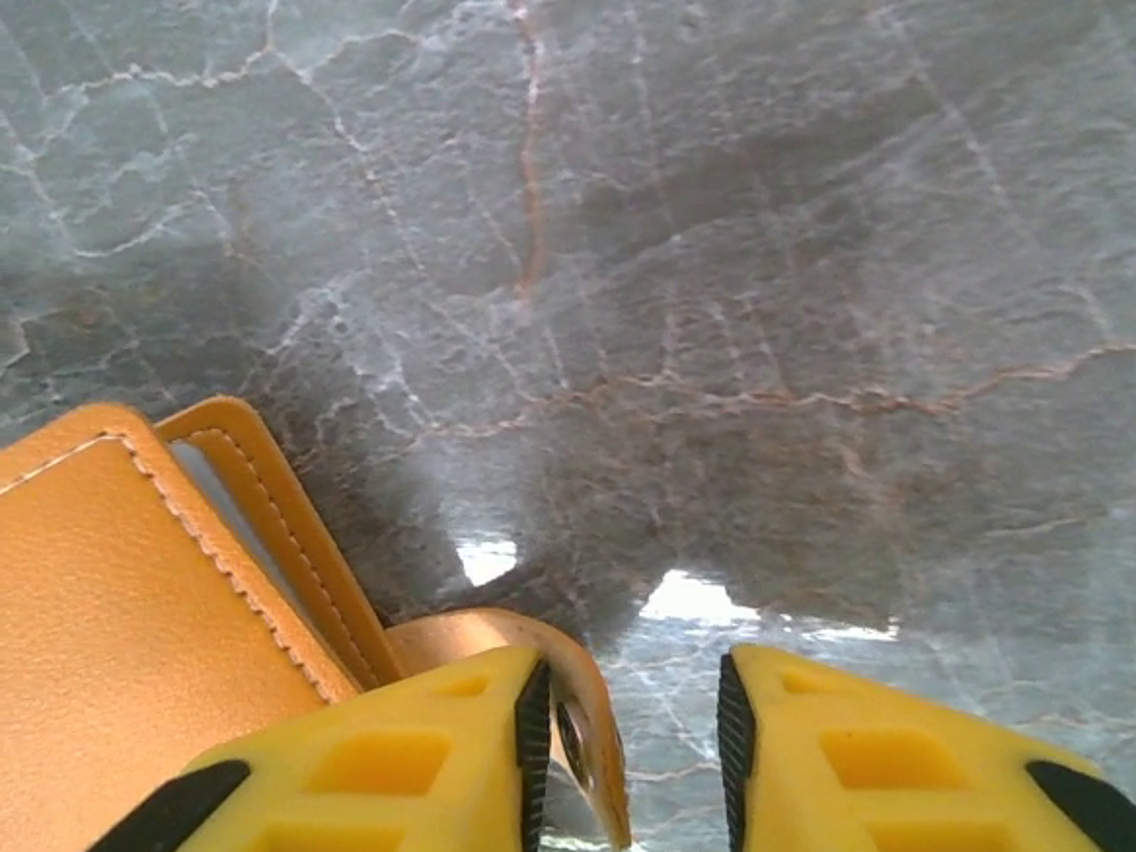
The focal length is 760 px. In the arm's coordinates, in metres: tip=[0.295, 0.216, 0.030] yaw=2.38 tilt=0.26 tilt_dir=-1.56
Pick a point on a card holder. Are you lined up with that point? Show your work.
Card holder: pixel (137, 632)
Going straight down, the gripper lands at: (653, 611)
Offset right in the picture: about -0.058 m
Offset up in the picture: about 0.007 m (measured in the arm's xy plane; from this camera angle, the point appears below the landing spot)
Picture right, in the arm's axes = (cos(yaw), sin(yaw)) = (cos(2.38), sin(2.38)) = (-0.724, 0.690)
Picture up, in the arm's axes = (-sin(yaw), cos(yaw)) = (-0.690, -0.724)
Move = offset right * picture right + offset up * picture up = -0.058 * (-0.724, 0.690) + 0.007 * (-0.690, -0.724) = (0.037, -0.045) m
Target = tip + move = (0.295, 0.216) + (0.037, -0.045) = (0.332, 0.171) m
Length of the move = sqrt(0.037^2 + (-0.045)^2) = 0.058 m
Lined up (within 0.02 m)? 0.058 >= 0.02, so no
